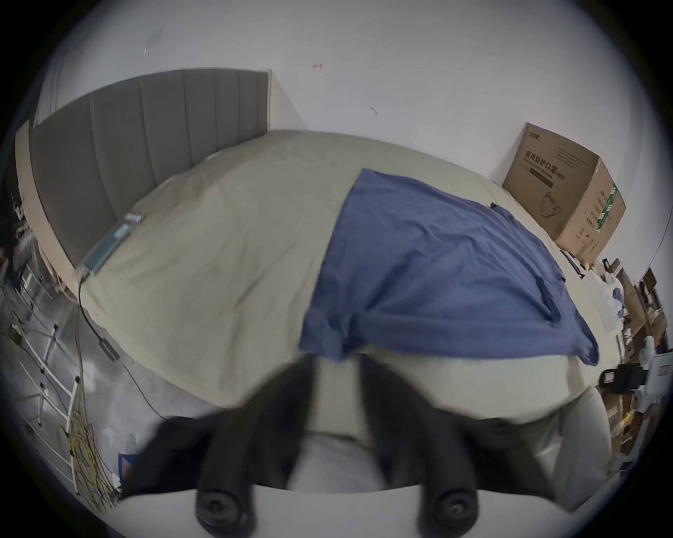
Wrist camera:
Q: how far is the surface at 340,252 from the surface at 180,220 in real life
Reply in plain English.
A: The distance is about 29.2 cm.
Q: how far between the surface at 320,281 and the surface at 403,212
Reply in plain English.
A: It's about 22.6 cm.
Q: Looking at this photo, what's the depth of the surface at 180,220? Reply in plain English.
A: Close to 27.8 cm.
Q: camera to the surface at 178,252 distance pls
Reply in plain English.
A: It's about 22.9 cm away.
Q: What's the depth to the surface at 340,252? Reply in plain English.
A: Close to 26.1 cm.
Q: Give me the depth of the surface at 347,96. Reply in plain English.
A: The depth is 78.2 cm.
